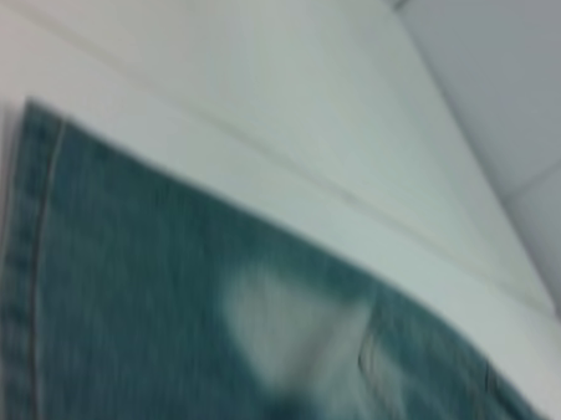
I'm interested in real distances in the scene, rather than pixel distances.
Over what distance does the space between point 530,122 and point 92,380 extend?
0.91 m

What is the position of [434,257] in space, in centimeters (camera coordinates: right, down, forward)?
(13.8, 4.3, 67.9)

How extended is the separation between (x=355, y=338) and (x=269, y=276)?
7.2 centimetres

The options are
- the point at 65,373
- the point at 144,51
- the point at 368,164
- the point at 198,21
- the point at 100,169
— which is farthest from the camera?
the point at 368,164

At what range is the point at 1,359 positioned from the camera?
9.52 inches

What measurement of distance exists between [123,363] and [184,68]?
25.9 cm

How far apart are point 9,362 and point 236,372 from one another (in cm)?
12.1

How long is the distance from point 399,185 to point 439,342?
0.23 metres

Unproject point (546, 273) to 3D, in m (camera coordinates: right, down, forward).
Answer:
(0.343, 0.083, 0.983)

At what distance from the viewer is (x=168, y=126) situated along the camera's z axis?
1.419 feet

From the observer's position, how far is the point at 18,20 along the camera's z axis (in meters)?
0.38

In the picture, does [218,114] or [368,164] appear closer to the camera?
[218,114]

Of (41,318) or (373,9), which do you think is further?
(373,9)

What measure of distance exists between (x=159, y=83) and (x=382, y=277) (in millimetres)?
217

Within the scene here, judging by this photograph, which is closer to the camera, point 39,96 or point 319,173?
point 39,96

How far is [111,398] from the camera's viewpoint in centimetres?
27.1

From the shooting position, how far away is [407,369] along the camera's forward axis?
1.567 feet

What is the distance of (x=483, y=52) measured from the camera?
44.45 inches

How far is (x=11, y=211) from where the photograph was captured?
28.6 centimetres

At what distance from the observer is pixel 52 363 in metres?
0.26

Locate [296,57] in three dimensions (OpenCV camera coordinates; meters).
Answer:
(0.015, -0.140, 0.704)

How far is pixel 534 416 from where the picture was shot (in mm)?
587

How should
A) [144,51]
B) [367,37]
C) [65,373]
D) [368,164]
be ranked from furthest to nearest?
1. [367,37]
2. [368,164]
3. [144,51]
4. [65,373]
